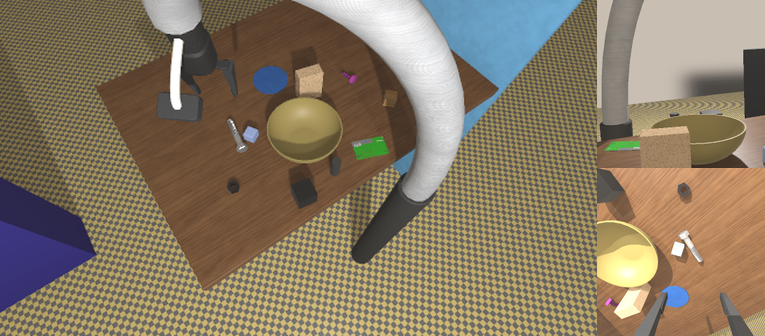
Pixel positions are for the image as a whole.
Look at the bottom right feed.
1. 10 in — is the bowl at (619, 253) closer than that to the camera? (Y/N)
N
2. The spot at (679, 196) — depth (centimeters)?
29.0 cm
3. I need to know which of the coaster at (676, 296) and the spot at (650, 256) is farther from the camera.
The coaster at (676, 296)
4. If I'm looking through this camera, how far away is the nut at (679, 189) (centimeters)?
27.1 cm
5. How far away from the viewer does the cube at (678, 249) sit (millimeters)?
324 mm
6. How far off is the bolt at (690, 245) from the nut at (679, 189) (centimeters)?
13.7 cm
